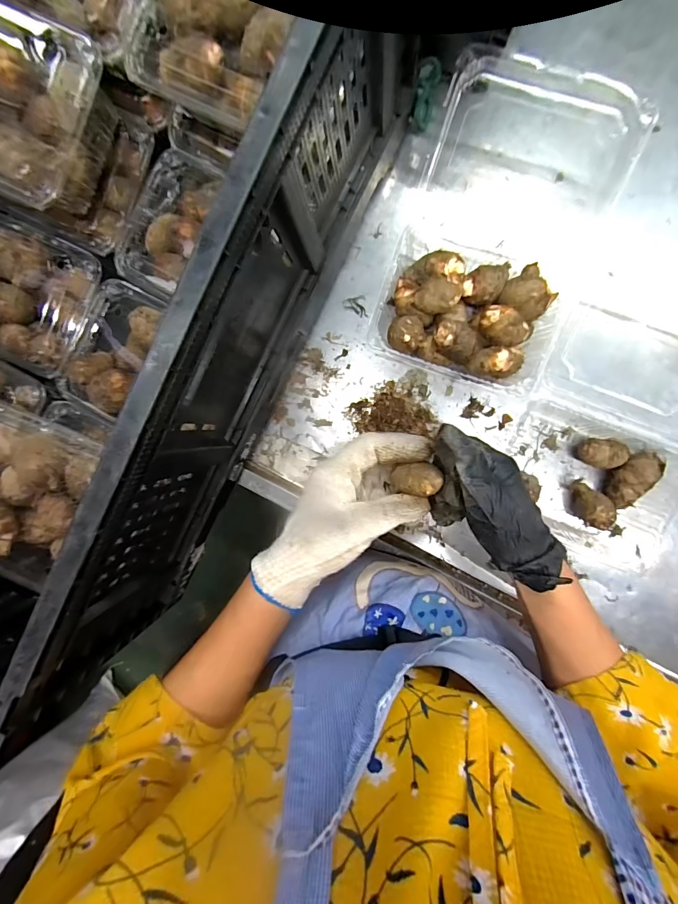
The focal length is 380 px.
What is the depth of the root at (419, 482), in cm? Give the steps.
Opposite edges: (389, 479), (443, 479)
Physical span: about 4.0 cm
Apparent span = 443 - 389 = 54 px
Depth = focal length * physical span / apparent span = 380 * 4.0 / 54 = 28.1 cm
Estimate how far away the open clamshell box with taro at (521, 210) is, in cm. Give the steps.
Opposite edges: (586, 72), (479, 384)
Physical span: about 32.5 cm
Apparent span = sqrt((586 - 479)^2 + (384 - 72)^2) = 330 px
Depth = focal length * physical span / apparent span = 380 * 32.5 / 330 = 37.4 cm
